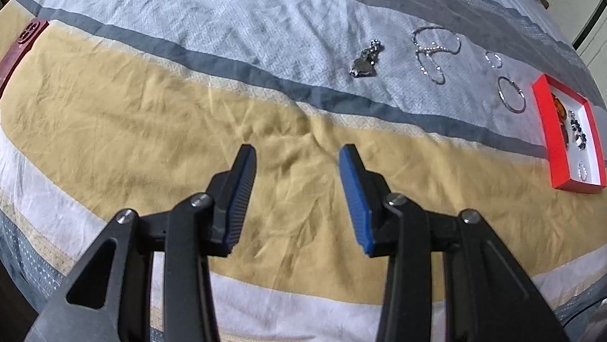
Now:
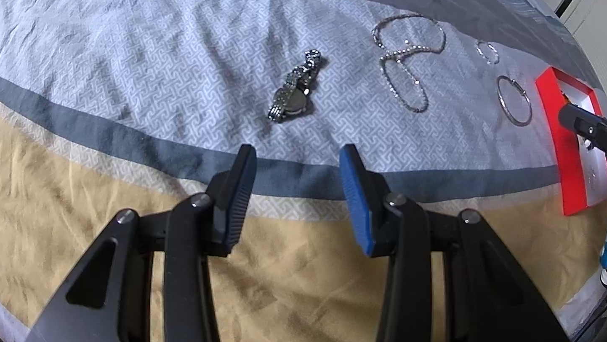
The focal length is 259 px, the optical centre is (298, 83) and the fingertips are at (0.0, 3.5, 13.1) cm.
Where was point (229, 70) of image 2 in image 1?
[326, 44]
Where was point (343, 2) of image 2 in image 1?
[393, 14]
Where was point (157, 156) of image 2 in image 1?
[282, 87]
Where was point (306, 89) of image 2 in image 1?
[372, 61]
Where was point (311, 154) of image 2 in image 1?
[375, 97]
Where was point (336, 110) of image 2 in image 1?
[389, 75]
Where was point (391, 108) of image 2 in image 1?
[422, 78]
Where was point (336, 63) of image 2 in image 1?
[389, 49]
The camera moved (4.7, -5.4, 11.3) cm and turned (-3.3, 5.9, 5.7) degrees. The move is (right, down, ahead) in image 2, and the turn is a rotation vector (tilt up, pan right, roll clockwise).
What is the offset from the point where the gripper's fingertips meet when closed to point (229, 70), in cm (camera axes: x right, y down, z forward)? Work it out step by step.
Match in image 1: (326, 44)
Lens distortion: small
With the camera's turn undone = (326, 44) rotated by (3.3, -5.9, -5.7) degrees = (295, 28)
Parallax in x = 295 − 229 = 66 px
Pixels from centre = 295 − 298 = -3 px
Depth = (focal length × move right − pixels from centre × move ahead) ÷ parallax = (259 × 4.7 − (-3) × 11.3) ÷ 66 = (1217.3 − (-33.9)) ÷ 66 = 1251.2 ÷ 66 = 19.0 cm
Right of the camera ≈ -5.2 cm
Down from the camera ≈ -1.0 cm
From the fingertips = (right, down, depth) − fingertips = (-5.2, -1.0, 19.0) − (0.0, 3.5, 13.1) = (-5.2, -4.5, 5.9) cm
Between the fingers? no
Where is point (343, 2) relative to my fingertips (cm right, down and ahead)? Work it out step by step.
Match in image 1: (393, 14)
Lens distortion: too large to triangulate
Depth ≈ 25.6 cm
Right of the camera ≈ 4.7 cm
Down from the camera ≈ -8.3 cm
From the fingertips = (right, down, depth) − fingertips = (4.7, -8.3, 25.6) − (0.0, 3.5, 13.1) = (4.7, -11.8, 12.5) cm
Between the fingers? no
